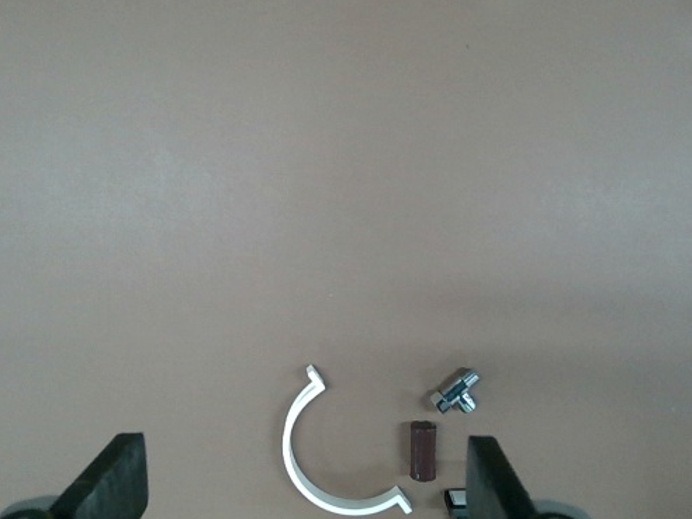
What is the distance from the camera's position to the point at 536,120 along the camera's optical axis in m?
0.62

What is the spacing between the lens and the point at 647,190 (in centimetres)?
63.3

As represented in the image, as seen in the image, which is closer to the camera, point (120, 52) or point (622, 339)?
point (120, 52)

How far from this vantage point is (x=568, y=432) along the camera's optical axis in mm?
642

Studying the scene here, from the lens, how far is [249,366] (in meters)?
0.62

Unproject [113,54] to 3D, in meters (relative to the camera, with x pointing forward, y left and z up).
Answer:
(0.600, 0.259, 0.229)

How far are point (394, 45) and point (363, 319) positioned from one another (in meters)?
0.31

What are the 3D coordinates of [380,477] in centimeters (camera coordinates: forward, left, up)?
(63.4, -4.0, -25.4)

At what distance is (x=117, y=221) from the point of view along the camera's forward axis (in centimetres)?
60.9

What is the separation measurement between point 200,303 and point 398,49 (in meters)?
0.36

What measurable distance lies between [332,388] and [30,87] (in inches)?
18.84

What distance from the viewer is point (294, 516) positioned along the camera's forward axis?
0.63 metres

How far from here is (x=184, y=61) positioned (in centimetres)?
60.4

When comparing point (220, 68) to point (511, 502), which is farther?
point (220, 68)

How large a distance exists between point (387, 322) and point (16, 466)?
1.499 feet

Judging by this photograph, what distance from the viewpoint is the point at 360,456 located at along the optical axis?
2.073 ft

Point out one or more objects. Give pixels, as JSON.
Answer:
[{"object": "white half-ring clamp", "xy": [300, 483]}]
